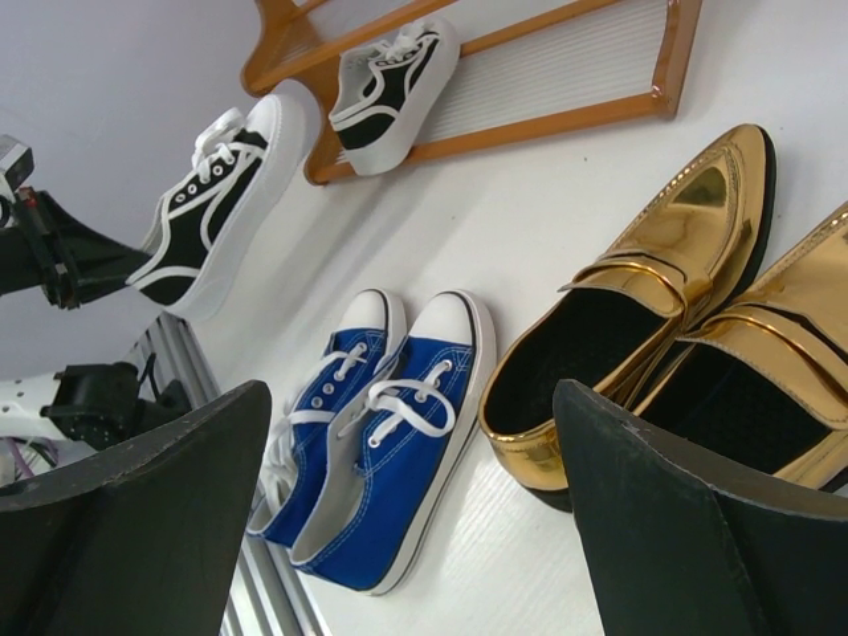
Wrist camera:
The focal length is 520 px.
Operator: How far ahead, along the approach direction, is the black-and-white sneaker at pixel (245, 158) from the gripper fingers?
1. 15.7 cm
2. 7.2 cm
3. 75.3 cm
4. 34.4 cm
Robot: 4.
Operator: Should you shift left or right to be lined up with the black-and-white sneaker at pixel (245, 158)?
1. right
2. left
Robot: 2.
